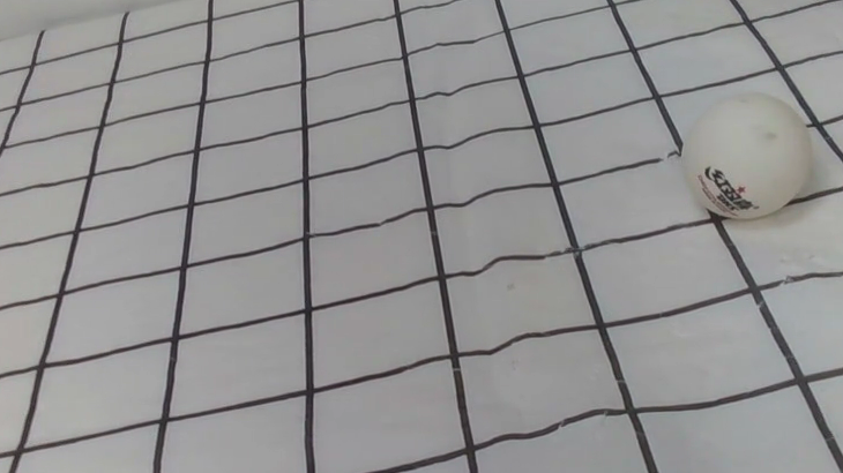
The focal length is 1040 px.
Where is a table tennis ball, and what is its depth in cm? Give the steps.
Pixel: (746, 150)
Edges: (724, 102), (771, 211)
Size in pixels = √((771 - 724)² + (211 - 102)²) = 119 px
True size ≈ 3.7 cm
Distance from the camera = focal length × true size / size in pixels = 1040 × 3.7 / 119 = 32.3 cm
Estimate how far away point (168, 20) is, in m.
0.535
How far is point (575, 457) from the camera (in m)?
0.285
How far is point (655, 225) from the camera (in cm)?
34.8
